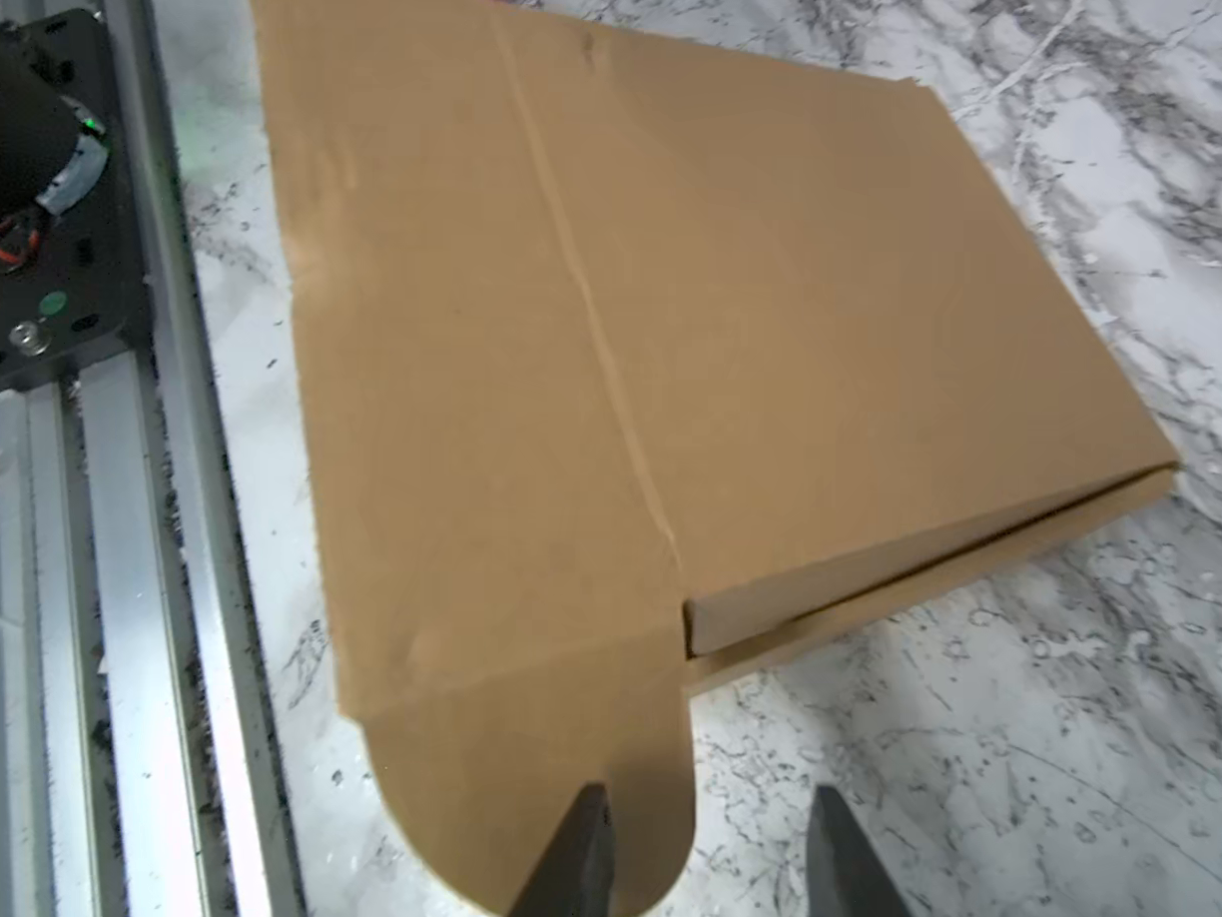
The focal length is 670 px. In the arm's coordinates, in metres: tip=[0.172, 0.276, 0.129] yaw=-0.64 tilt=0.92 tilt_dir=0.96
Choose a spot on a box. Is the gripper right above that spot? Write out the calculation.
Box: at (716, 386)
Where the gripper would land: (707, 820)
Offset right in the image ≈ 0.002 m
Offset up in the image ≈ 0.069 m
Image right, in the arm's axes = (cos(yaw), sin(yaw)) = (cos(-0.64), sin(-0.64)) = (0.802, -0.597)
Image up, in the arm's axes = (-sin(yaw), cos(yaw)) = (0.597, 0.802)
Move = offset right × image right + offset up × image up = 0.002 × (0.802, -0.597) + 0.069 × (0.597, 0.802) = (0.043, 0.054) m
Target = tip + move = (0.172, 0.276) + (0.043, 0.054) = (0.215, 0.330) m
Distance to move = √(0.043² + 0.054²) = 0.069 m
Lined up (within 0.02 m)? 0.069 ≥ 0.02, so no
